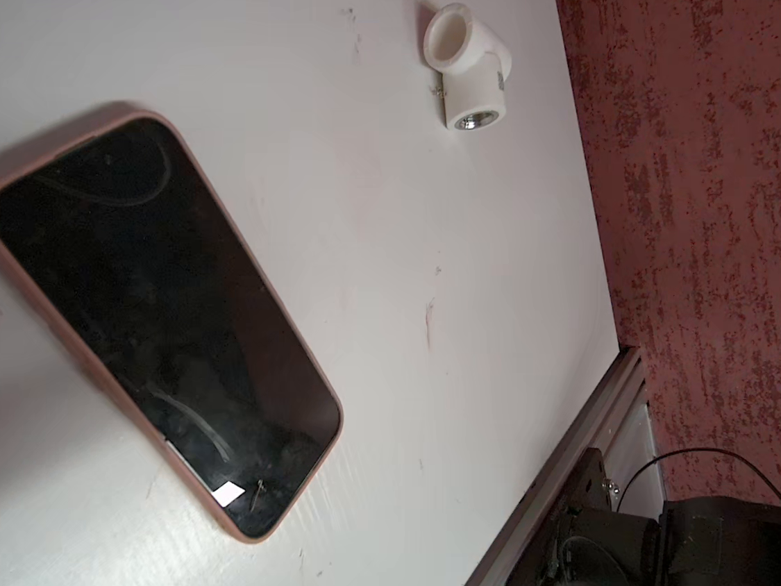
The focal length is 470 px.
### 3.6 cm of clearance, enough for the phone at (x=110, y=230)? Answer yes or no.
No

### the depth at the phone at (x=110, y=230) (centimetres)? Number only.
15.6

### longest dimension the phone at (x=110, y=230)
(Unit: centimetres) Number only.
14.8

